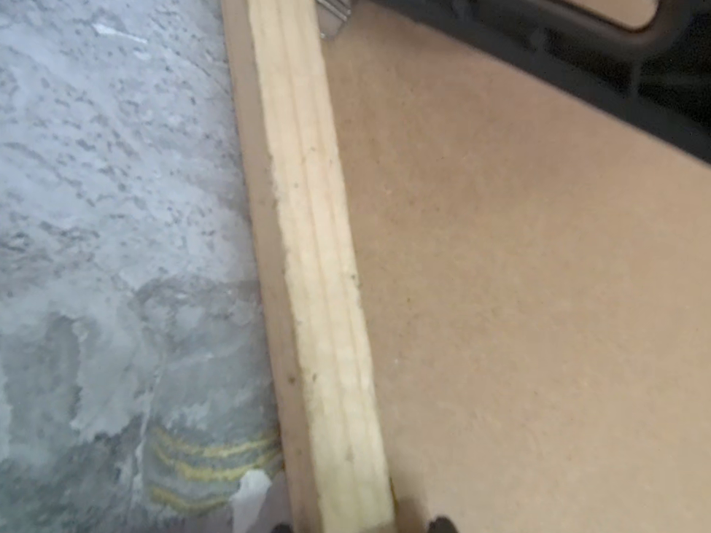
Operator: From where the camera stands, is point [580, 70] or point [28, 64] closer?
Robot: Point [580, 70] is the nearer one.
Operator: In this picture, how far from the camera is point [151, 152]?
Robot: Somewhere near 4.0 inches.
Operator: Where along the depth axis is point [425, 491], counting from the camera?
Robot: I'd say 4.3 inches.
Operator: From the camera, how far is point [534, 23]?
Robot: It's 3.1 inches away.
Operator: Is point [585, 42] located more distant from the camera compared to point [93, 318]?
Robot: no
